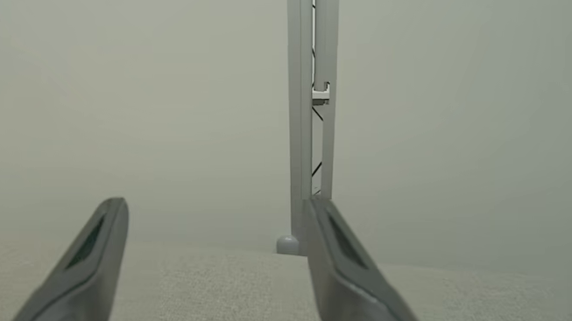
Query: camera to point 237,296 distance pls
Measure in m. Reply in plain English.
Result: The z-distance from the camera to point 237,296 is 0.364 m.
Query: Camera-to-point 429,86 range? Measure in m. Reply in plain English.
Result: From the viewpoint of this photo, point 429,86 is 0.642 m away.
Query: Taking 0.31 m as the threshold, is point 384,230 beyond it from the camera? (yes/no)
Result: Yes.
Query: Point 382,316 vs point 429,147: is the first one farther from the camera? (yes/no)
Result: No.
